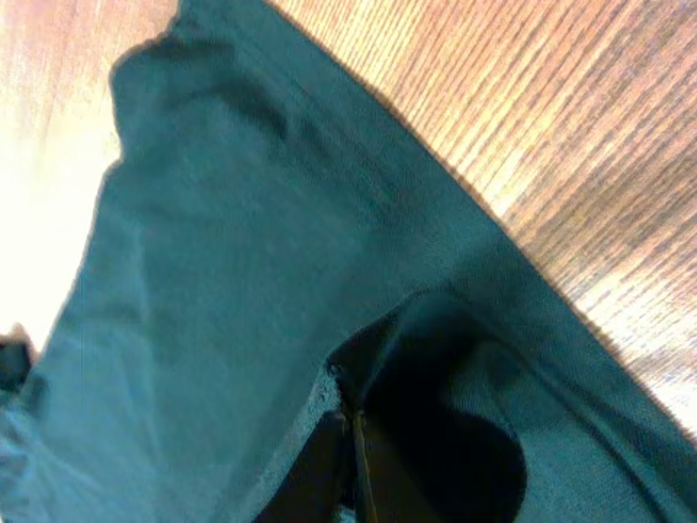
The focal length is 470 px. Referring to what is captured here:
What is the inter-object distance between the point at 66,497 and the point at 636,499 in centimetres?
42.8

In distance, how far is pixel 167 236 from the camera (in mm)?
234

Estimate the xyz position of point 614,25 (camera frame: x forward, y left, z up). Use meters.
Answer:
(0.111, -0.063, 0.056)

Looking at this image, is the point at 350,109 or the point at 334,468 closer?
the point at 334,468

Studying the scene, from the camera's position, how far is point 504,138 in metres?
0.130

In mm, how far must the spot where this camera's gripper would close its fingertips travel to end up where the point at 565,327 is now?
68

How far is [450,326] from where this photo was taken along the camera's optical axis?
0.146 meters

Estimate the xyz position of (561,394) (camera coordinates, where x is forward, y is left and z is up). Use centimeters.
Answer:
(12.9, -5.9, -3.7)

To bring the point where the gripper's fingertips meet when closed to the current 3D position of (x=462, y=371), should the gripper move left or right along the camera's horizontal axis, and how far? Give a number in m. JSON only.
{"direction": "right", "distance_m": 0.035}

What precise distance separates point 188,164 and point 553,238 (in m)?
0.161

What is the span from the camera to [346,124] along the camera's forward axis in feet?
0.530

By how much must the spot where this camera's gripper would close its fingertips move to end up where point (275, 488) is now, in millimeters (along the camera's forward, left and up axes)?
(119, 33, -69)

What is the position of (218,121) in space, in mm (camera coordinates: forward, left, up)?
(196, 54, 58)

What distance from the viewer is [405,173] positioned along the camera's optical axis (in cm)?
15.0

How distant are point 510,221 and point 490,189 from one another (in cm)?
1.1

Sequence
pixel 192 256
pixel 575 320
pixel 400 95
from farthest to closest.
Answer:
1. pixel 192 256
2. pixel 400 95
3. pixel 575 320

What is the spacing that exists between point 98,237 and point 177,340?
0.293 feet

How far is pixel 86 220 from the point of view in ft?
0.954

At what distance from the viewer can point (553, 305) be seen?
127 mm

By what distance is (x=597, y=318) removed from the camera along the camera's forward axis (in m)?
0.122

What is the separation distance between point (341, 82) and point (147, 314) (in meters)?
0.168

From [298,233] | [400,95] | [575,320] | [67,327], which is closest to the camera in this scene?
[575,320]

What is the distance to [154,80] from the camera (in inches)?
8.53

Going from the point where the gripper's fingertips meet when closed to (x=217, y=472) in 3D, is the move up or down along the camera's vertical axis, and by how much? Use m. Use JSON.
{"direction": "down", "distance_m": 0.074}

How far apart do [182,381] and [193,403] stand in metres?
0.013

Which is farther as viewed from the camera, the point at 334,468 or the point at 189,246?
the point at 189,246

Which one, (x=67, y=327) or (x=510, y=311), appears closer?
(x=510, y=311)
